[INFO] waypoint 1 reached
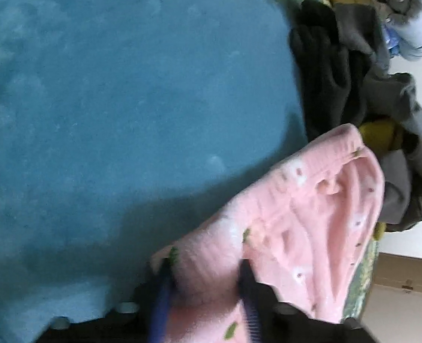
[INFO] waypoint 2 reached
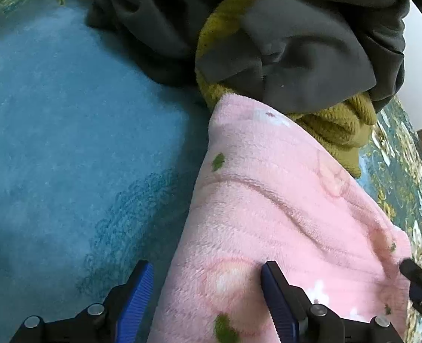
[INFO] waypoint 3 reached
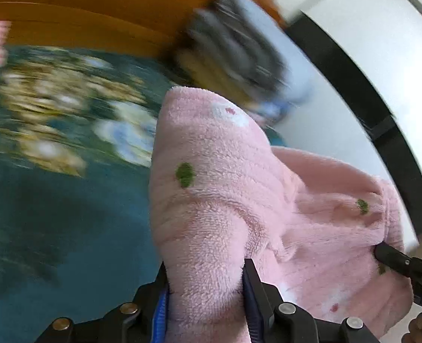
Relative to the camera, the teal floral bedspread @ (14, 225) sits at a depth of 23.5 cm.
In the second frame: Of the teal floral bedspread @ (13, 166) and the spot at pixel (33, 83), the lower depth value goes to the teal floral bedspread @ (13, 166).
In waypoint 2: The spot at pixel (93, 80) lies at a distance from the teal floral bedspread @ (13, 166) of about 13.4 cm.
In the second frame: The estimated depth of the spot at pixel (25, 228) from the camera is 15.1 cm.
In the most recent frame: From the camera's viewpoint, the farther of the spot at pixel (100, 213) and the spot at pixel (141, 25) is the spot at pixel (141, 25).
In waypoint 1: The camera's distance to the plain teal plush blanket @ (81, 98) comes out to 9.6 cm.
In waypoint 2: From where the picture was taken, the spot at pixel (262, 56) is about 17.3 cm away.
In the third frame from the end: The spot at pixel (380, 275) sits 219.4 cm from the camera.
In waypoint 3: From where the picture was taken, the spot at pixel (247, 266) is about 10.0 cm away.
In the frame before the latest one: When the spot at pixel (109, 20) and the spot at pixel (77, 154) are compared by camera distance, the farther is the spot at pixel (109, 20).
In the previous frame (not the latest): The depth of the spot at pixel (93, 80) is 23.4 cm.
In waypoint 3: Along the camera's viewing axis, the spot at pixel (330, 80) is 145.8 cm out.
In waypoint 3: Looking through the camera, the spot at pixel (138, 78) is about 74.9 cm away.
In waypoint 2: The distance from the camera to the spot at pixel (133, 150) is 22.5 cm.
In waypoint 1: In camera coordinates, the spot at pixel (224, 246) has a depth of 11.1 cm.
